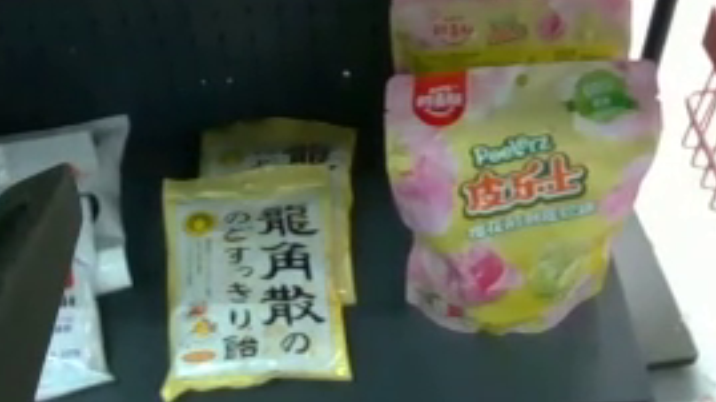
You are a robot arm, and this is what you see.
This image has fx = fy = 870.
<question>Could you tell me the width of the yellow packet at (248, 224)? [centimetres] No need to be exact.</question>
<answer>About 12 cm, judging by the image.</answer>
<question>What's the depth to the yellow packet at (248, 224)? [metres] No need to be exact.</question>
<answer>Somewhere near 0.67 m.</answer>
